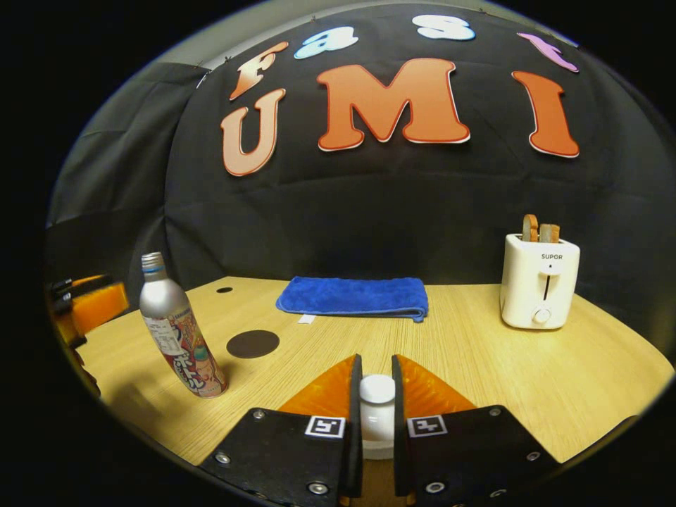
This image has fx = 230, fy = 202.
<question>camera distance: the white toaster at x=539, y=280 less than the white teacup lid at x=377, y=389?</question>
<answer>no</answer>
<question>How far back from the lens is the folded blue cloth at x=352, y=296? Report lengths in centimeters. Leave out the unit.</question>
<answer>48.2</answer>
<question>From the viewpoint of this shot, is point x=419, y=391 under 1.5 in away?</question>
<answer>no</answer>
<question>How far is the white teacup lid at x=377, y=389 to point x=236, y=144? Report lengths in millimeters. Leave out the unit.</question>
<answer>792</answer>
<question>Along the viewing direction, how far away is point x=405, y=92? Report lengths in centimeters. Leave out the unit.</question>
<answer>37.9</answer>
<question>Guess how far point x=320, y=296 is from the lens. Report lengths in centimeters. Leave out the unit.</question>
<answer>49.3</answer>
